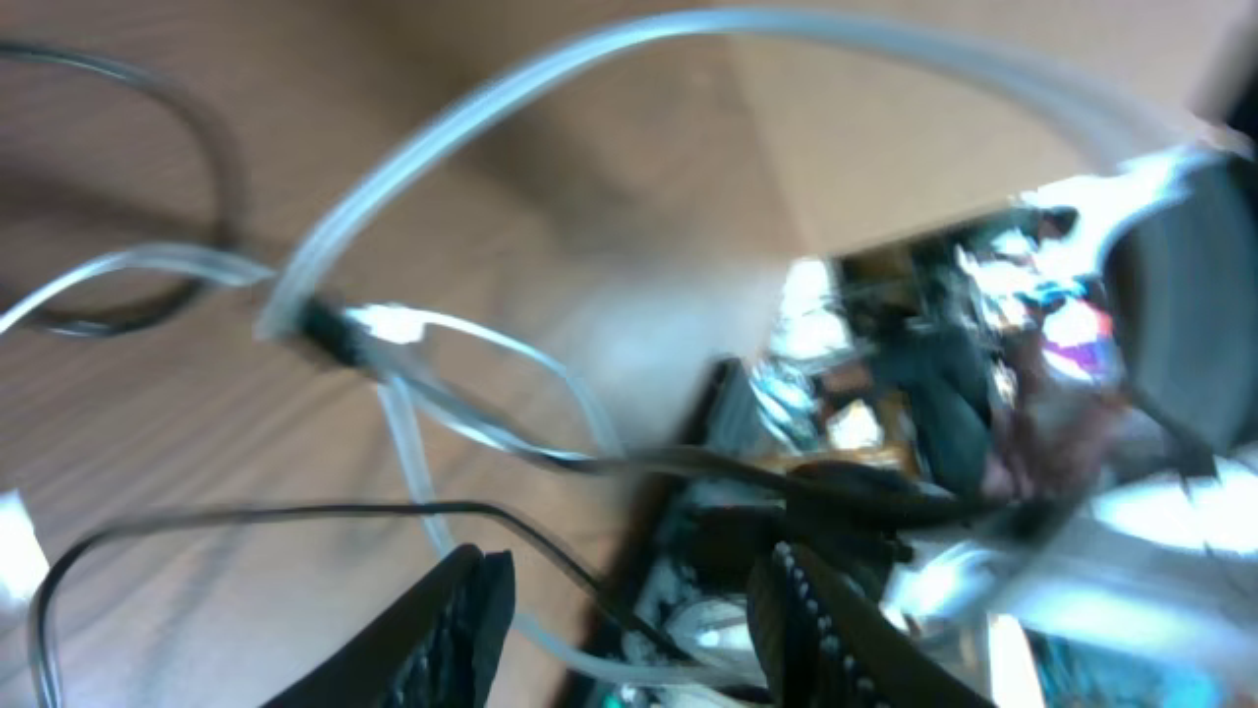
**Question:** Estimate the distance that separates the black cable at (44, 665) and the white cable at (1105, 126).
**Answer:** 95 centimetres or so.

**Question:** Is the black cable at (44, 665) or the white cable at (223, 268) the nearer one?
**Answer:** Looks like the black cable.

